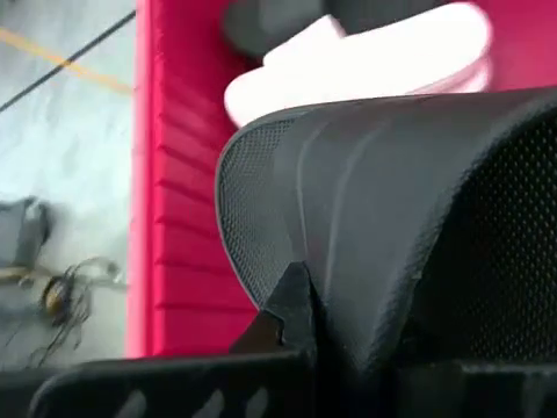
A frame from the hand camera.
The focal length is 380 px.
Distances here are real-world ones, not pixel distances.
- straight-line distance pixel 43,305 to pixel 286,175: 96 inches
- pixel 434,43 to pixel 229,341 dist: 13 inches
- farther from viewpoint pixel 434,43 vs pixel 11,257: pixel 11,257
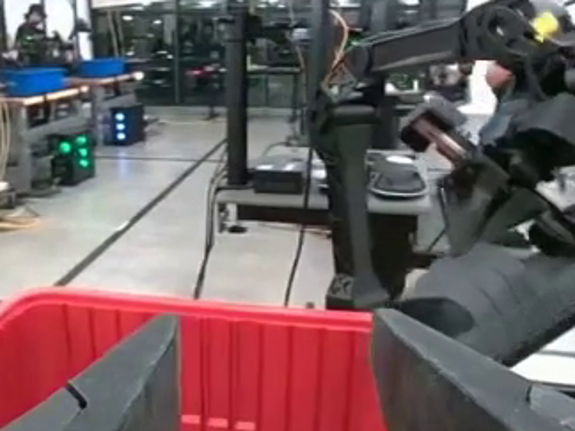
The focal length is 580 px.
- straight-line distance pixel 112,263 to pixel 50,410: 133 inches
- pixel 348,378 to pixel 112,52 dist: 235 inches
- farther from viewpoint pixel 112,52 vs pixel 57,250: pixel 112,52
